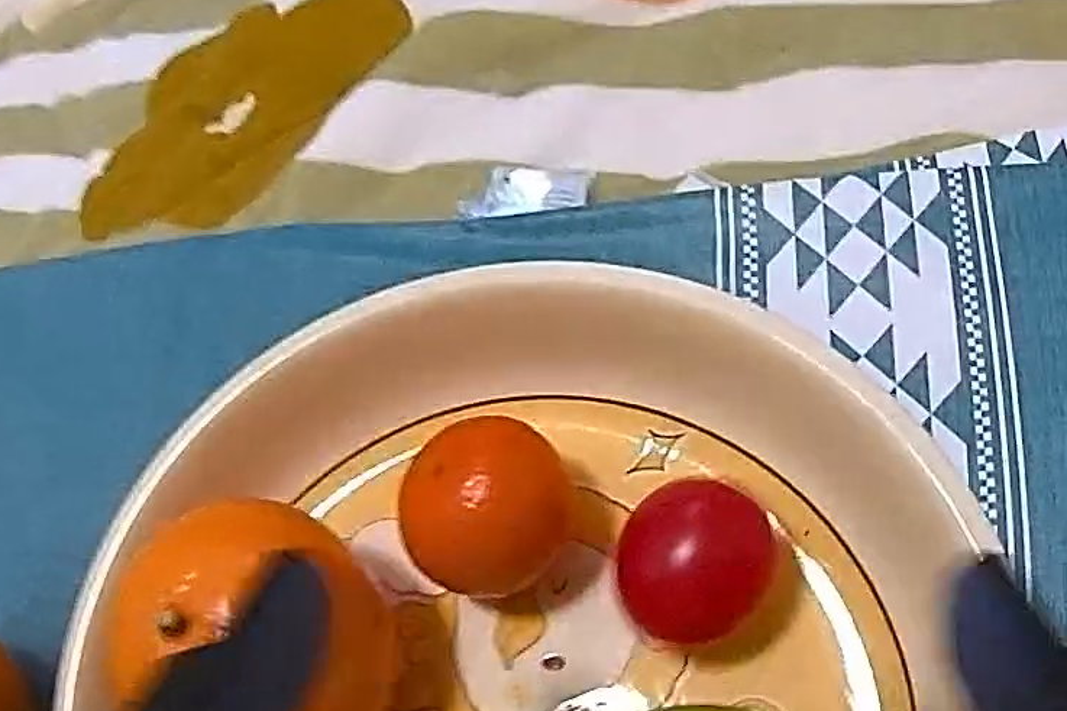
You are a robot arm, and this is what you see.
Query: quick one: does the red tomato at (698, 543) move right or left to get to the orange at (488, 491)?
A: left B: right
Result: A
Query: Does the orange at (488, 491) measure over 2 in across?
A: Yes B: No
Result: B
Query: I'm curious, is the red tomato at (698, 543) narrower than 0.6 in?
A: No B: Yes
Result: A
